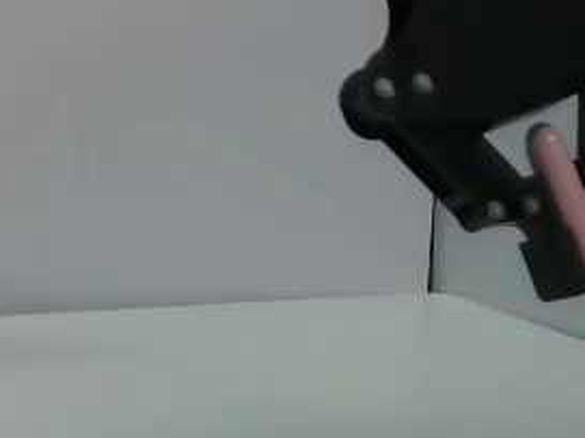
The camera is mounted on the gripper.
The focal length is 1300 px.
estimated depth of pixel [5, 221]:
87.5 cm
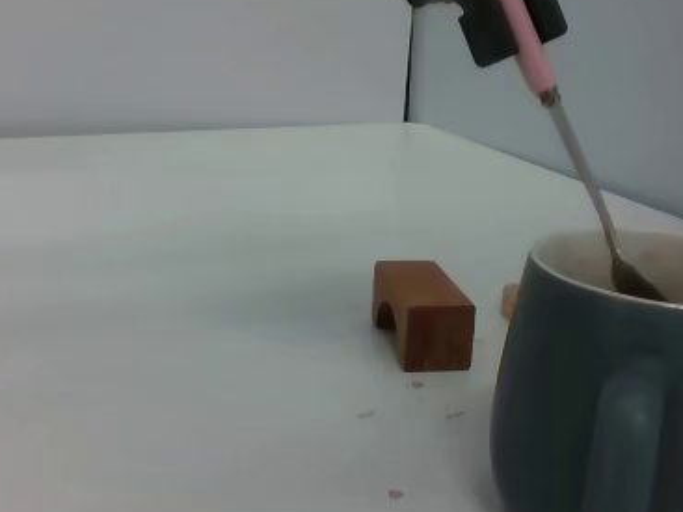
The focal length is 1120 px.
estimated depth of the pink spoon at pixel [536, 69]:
36.1 cm
